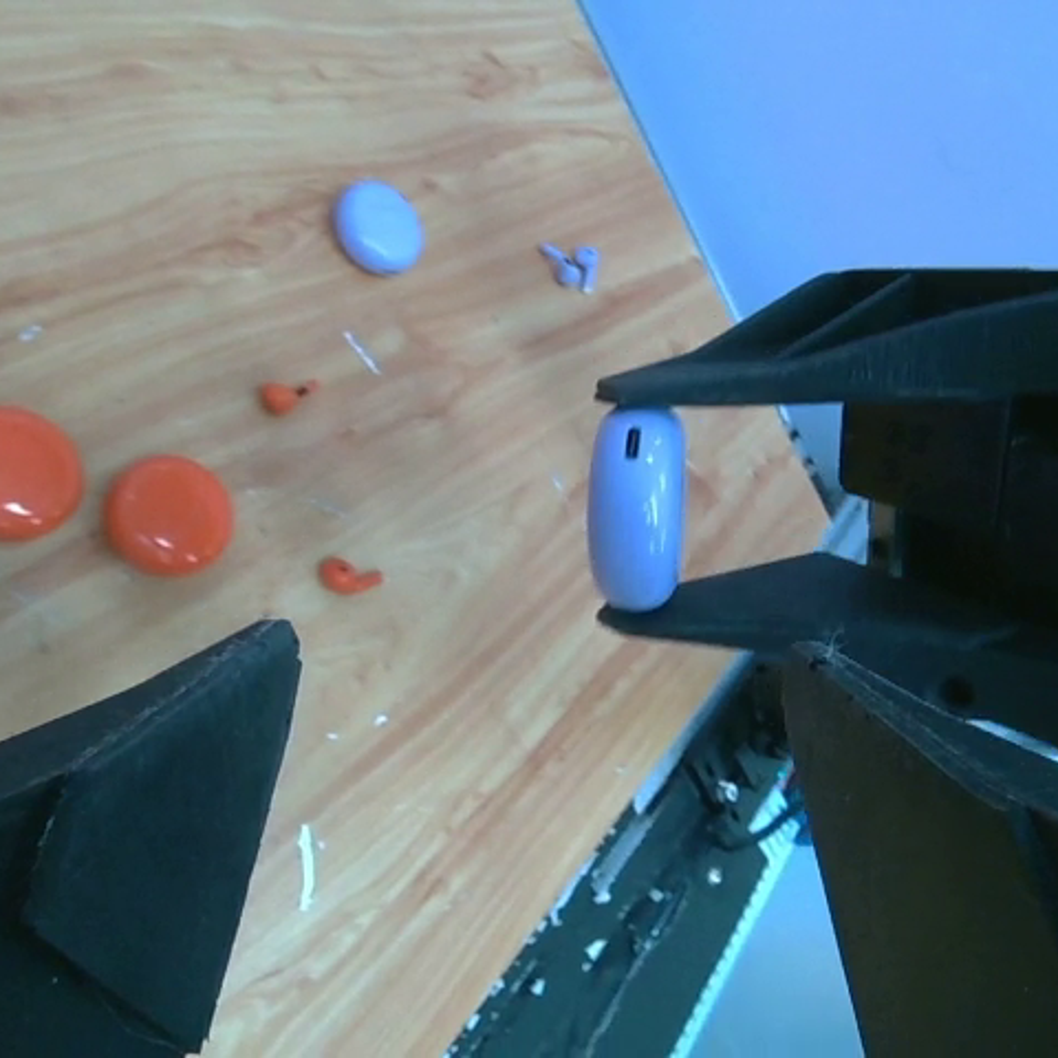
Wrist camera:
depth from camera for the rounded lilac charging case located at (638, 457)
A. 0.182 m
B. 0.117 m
A
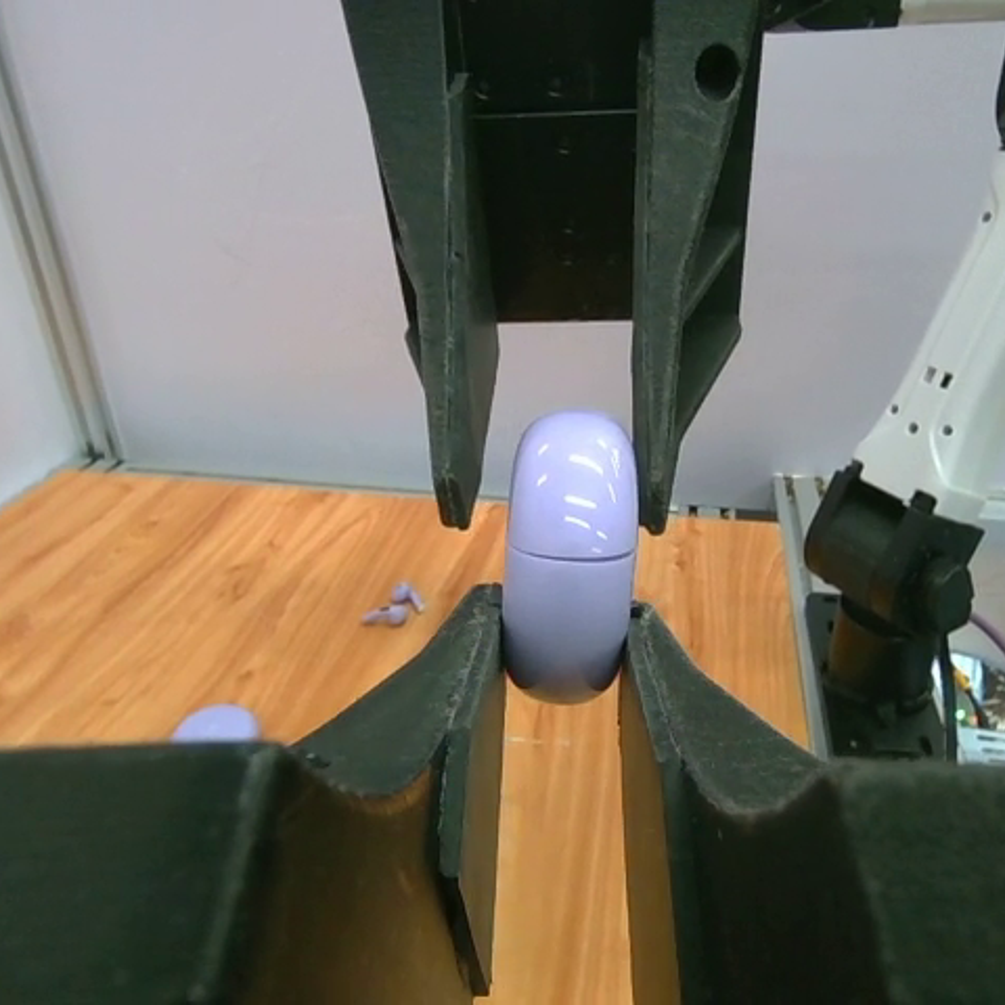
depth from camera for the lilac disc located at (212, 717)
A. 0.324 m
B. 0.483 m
B
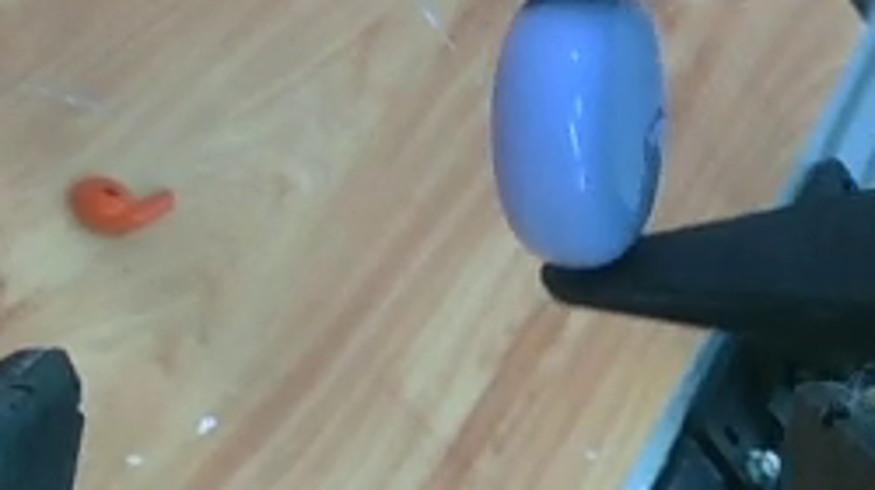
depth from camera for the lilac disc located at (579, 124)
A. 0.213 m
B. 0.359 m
A
